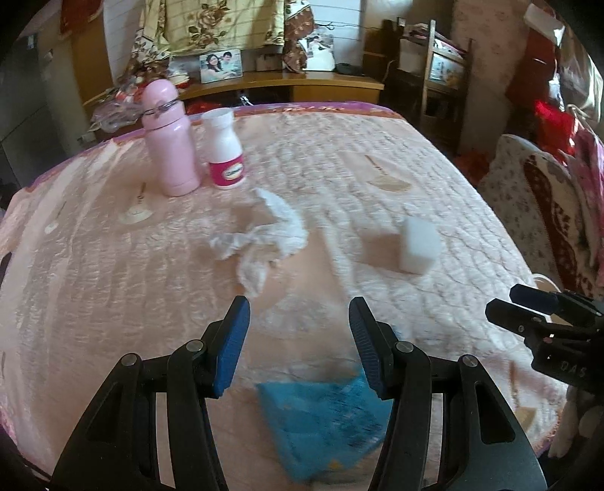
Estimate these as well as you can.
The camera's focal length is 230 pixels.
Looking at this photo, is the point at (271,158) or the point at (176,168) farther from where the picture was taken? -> The point at (271,158).
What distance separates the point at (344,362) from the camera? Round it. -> ~17 centimetres.
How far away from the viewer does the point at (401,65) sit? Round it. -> ~106 centimetres.
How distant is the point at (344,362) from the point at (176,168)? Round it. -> ~30 centimetres.
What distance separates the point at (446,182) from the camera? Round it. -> ~34 centimetres.
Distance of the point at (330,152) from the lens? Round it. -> ~38 centimetres.
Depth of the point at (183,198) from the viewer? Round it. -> ~30 centimetres.
